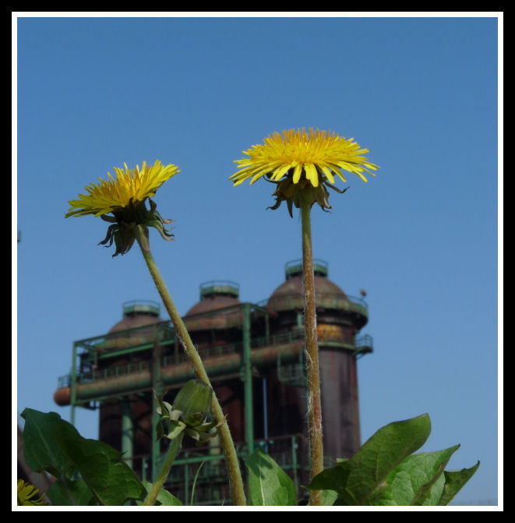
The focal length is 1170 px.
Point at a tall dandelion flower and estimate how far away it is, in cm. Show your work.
Position in the image: (304, 190)
Edges: (304, 128), (316, 502)
Span in the image = √((316 - 304)² + (502 - 128)²) = 374 px
Real span ≈ 10.5 cm
Distance = focal length · real span / span in the image = 1170 · 10.5 / 374 = 32.8 cm
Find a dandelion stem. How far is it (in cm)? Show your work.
Position in the image: (312, 352)
Edges: (301, 196), (317, 504)
Span in the image = √((317 - 301)² + (504 - 196)²) = 308 px
Real span ≈ 8.6 cm
Distance = focal length · real span / span in the image = 1170 · 8.6 / 308 = 32.7 cm
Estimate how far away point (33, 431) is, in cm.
32.8
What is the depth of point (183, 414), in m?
0.323
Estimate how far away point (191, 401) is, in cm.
32.3
